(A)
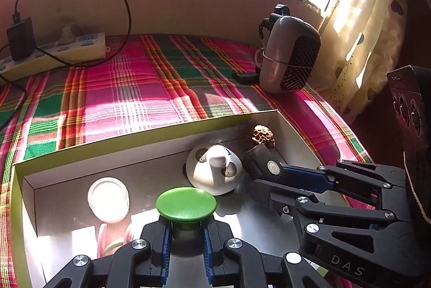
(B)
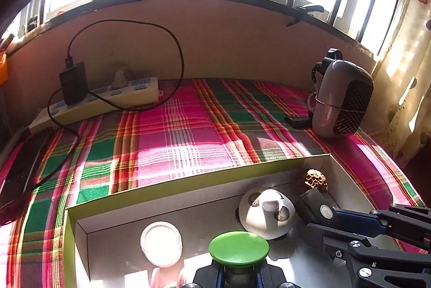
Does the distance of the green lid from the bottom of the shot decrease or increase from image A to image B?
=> decrease
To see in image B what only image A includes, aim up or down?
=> down
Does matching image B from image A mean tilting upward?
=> yes
